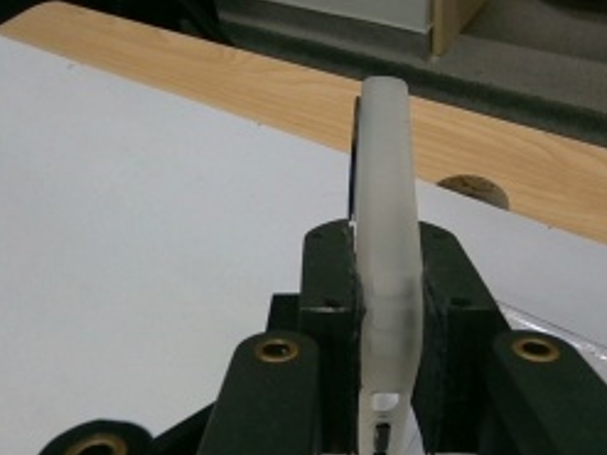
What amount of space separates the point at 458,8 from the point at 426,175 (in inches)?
51.26

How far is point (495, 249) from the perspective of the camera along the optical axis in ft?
0.89

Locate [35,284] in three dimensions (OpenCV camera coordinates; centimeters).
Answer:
(-15.0, 3.2, 30.8)

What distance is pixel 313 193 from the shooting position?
32.0cm

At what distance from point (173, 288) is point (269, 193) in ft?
0.27

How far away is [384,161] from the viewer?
11.0cm

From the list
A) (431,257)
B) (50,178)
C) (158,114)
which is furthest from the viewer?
(158,114)

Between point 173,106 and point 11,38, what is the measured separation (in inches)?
11.22

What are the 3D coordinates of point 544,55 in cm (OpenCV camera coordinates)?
(65.2, -46.5, 140.9)

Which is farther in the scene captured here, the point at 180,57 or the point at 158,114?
the point at 180,57

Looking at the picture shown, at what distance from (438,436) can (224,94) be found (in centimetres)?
39.6

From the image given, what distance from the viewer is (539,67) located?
137.6cm

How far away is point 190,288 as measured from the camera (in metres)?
0.29

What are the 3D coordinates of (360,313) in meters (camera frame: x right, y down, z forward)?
(0.009, 0.013, 0.081)

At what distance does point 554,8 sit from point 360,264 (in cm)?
176.2

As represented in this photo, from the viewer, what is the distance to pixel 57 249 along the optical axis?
1.059 ft

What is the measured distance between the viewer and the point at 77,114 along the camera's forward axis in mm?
417

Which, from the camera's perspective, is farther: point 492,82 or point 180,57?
point 492,82

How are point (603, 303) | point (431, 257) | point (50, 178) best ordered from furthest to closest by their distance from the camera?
point (50, 178), point (603, 303), point (431, 257)

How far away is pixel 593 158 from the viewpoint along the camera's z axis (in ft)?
1.08

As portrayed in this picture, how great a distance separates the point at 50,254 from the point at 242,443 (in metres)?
0.30

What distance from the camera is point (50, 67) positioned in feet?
1.55
